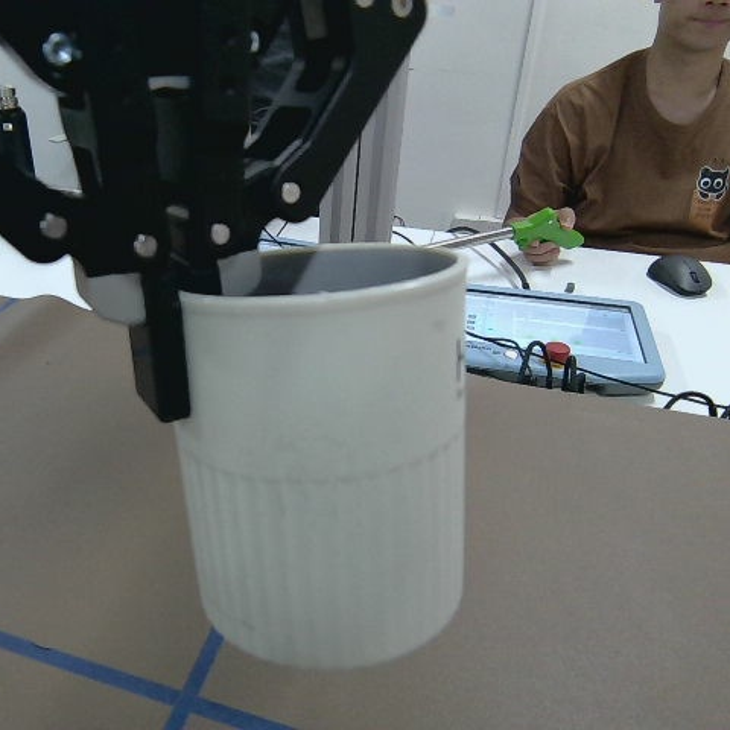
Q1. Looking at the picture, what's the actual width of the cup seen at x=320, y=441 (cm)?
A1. 7.6 centimeters.

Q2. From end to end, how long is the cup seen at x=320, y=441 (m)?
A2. 0.120 meters.

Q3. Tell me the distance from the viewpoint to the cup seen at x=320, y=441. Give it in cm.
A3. 16.8 centimeters.

